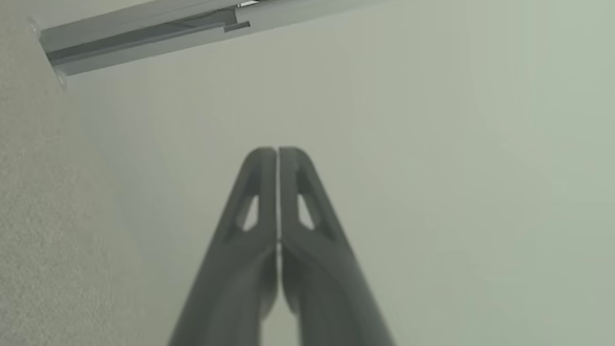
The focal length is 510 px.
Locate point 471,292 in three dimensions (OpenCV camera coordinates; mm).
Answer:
(247, 177, 830)

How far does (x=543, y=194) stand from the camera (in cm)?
69.9

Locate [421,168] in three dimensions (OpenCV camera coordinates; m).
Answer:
(0.146, -0.007, 0.680)

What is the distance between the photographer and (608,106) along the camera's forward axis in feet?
2.064

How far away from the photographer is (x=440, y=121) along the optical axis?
638 millimetres

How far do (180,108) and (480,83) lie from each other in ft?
1.192

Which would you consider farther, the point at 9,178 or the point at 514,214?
the point at 514,214

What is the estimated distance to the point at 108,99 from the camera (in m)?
0.638

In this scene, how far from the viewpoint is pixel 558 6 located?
565mm

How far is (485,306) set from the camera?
847 mm

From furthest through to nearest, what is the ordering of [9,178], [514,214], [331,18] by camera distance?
[514,214] → [331,18] → [9,178]

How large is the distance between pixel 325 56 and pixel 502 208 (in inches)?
12.75

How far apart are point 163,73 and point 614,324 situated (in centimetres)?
80.4

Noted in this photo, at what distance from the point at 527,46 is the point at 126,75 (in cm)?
47.5

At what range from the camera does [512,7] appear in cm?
56.6

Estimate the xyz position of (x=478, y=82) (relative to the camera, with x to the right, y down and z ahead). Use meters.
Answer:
(0.201, -0.107, 0.607)

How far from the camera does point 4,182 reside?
24.9cm

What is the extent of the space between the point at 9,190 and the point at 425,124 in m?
0.491

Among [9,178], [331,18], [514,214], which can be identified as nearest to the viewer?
[9,178]

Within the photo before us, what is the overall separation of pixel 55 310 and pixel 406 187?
50.0cm

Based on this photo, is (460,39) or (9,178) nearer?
(9,178)

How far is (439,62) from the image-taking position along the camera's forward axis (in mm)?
597
